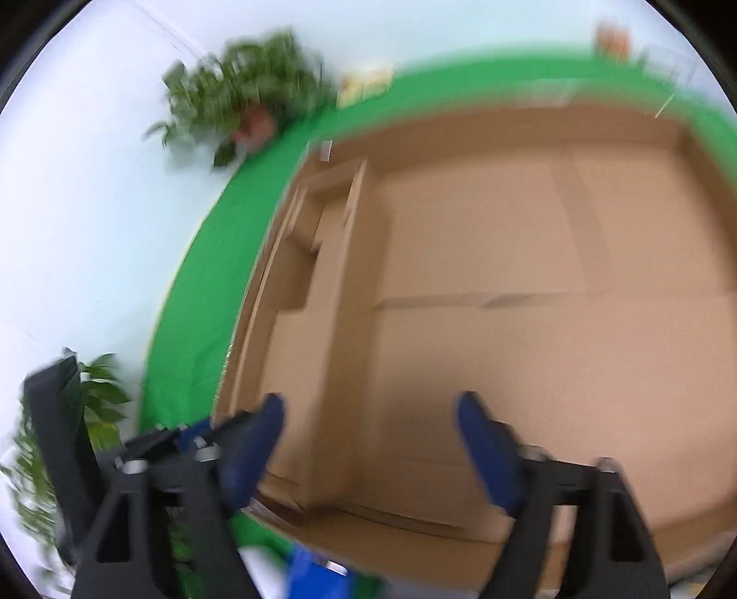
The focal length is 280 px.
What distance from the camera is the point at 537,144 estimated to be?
0.204 metres

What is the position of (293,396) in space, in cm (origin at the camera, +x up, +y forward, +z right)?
(-5.6, 20.0, -5.8)

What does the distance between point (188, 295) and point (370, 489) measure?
0.531 meters

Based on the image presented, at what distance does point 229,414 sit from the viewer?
0.638ft

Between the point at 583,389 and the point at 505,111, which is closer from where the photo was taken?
the point at 583,389

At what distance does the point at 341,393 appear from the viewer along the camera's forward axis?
0.203m

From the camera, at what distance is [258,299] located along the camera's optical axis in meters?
0.224

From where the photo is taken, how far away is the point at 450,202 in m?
0.252

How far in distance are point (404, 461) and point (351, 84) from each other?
2.713 feet

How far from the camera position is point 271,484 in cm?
17.4

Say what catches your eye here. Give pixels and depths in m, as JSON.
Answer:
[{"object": "insert", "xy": [323, 323], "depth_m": 0.215}, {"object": "box floor", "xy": [530, 369], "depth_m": 0.174}]

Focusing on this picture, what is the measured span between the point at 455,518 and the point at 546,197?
274mm

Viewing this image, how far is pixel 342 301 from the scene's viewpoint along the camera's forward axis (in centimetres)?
21.0

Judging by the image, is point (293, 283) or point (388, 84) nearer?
point (293, 283)

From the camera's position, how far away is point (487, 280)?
211 millimetres

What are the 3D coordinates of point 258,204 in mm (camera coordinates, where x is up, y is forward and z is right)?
(233, 505, -226)

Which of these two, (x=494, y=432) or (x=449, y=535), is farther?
(x=449, y=535)

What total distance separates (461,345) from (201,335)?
41.0 centimetres
